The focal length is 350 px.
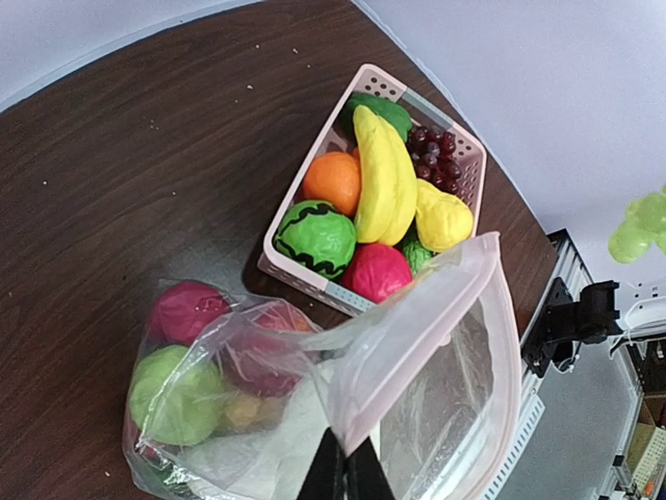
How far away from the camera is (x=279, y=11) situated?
1.552ft

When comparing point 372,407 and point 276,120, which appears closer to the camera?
point 372,407

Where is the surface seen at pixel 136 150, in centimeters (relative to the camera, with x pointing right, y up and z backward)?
(-22.8, 12.3, -33.1)

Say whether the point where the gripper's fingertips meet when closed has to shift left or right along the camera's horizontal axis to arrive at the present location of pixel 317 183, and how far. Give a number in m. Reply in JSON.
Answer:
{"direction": "left", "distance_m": 0.025}

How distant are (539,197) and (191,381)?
68.1 cm

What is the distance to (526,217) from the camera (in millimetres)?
590

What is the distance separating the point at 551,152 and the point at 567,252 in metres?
0.216

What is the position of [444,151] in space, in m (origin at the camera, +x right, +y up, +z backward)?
(0.127, 0.135, -0.407)

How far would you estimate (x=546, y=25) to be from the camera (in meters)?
0.410

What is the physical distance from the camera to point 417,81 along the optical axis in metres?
0.557

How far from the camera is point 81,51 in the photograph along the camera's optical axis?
0.323 meters

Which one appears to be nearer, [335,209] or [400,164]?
[335,209]

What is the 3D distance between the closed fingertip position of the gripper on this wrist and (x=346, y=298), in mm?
210

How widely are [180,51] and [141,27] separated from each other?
0.290ft

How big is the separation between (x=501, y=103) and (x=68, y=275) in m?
0.704

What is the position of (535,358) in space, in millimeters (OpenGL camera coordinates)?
(313, -158, -493)

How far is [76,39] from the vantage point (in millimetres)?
301

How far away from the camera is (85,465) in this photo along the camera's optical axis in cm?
23.2

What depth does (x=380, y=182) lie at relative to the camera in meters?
0.333

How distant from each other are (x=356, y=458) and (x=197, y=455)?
0.724ft

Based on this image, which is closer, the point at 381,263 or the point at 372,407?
the point at 372,407

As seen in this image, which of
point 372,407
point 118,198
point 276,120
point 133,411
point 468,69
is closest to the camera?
point 372,407

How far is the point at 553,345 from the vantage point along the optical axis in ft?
1.691

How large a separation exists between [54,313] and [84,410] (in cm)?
9.8

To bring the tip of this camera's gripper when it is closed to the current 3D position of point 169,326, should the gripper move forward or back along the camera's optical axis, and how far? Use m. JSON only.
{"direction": "forward", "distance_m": 0.163}

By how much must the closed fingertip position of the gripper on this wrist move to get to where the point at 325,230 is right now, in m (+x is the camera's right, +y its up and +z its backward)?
(-0.016, 0.080, -0.216)

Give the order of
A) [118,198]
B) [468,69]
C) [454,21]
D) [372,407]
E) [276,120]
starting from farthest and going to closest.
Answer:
[468,69] → [454,21] → [276,120] → [118,198] → [372,407]
